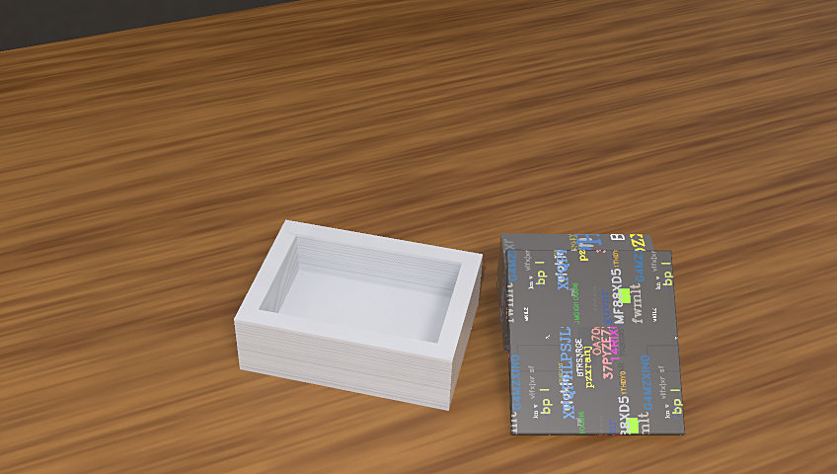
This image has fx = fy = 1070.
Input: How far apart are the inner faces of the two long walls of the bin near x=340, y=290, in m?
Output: 0.053 m.
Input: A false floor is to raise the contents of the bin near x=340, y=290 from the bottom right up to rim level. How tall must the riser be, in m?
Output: 0.024 m.
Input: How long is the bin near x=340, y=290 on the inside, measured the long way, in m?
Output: 0.080 m.
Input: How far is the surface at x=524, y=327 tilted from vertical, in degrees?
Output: 57°.
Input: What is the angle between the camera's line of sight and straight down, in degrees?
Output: 50°.
